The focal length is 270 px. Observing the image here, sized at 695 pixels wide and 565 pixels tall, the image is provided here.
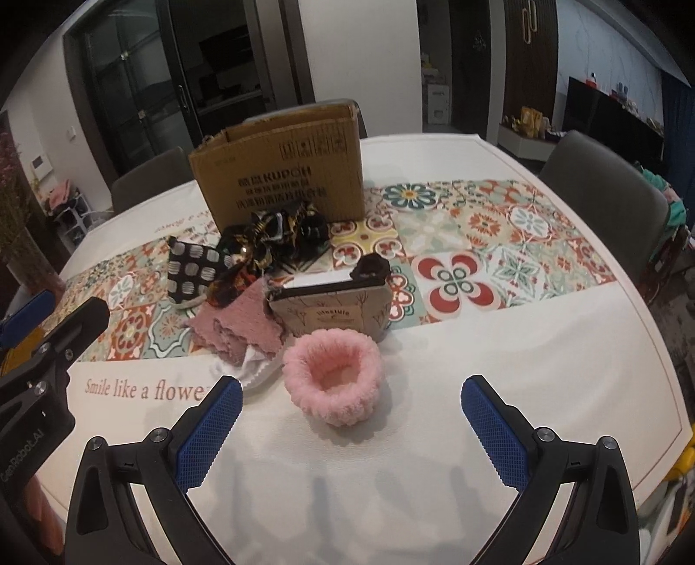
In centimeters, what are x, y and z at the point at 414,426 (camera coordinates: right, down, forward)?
(5.2, 10.6, 20.1)

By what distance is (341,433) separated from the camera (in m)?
0.204

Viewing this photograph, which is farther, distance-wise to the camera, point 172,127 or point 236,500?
point 172,127

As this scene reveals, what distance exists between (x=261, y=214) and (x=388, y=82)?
4.359ft

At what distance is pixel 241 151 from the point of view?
0.280 meters

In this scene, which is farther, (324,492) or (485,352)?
(485,352)

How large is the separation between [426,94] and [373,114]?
2.271 m

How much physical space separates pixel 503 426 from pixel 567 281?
0.317m

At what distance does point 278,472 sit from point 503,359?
23.0cm

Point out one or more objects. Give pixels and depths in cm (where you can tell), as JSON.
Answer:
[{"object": "black patterned scarf", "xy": [278, 235], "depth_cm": 30.2}, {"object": "fluffy pink band", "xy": [335, 378]}, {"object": "beige zip pouch", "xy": [330, 313], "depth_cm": 22.1}, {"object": "folded pink cloth", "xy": [235, 330], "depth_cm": 24.2}, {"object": "white cloth", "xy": [250, 370], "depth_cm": 24.0}, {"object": "open cardboard box", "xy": [282, 174], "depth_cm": 31.1}]

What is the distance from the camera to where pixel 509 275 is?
288mm

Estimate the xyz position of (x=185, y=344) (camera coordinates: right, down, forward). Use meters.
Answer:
(-0.200, 0.054, 0.276)

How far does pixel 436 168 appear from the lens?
47.9 centimetres

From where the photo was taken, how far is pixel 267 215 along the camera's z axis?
338 millimetres

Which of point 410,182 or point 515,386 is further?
point 410,182

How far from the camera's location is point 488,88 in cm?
182.7

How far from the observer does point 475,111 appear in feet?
7.358

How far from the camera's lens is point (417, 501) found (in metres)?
0.161
